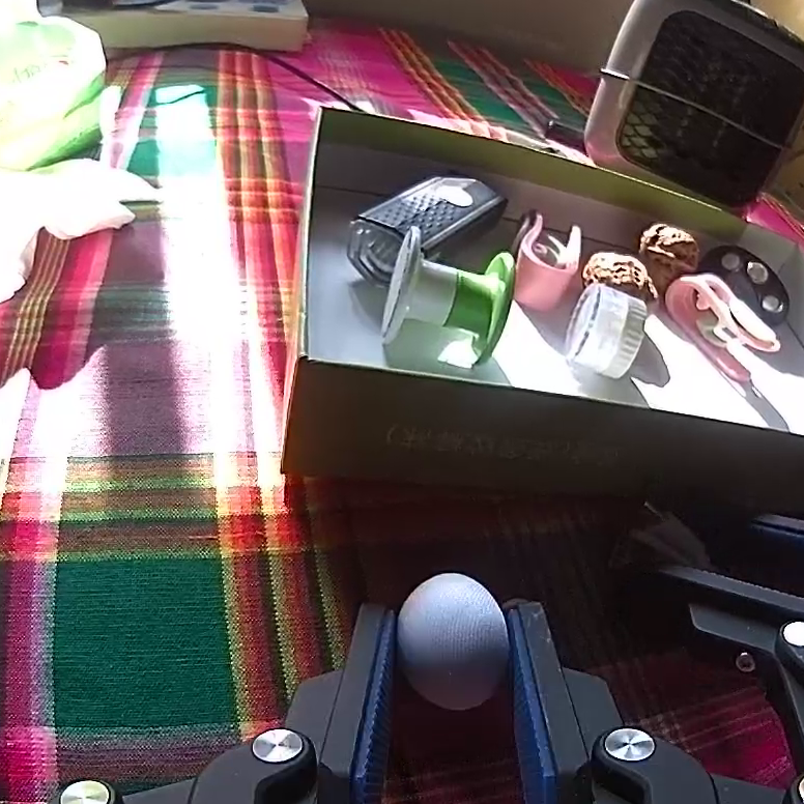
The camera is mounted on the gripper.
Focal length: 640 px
<question>Is the breadth of the small grey-blue ball smaller than 0.94 centimeters?
1) No
2) Yes</question>
<answer>1</answer>
<question>Quick check: how far is the small grey-blue ball at pixel (451, 652) from the small fan at pixel (709, 98)?
1) 50.6 centimeters
2) 32.2 centimeters</question>
<answer>2</answer>
<question>Which of the small grey-blue ball or the small fan is the shorter distance from the camera?
1) the small fan
2) the small grey-blue ball</question>
<answer>2</answer>
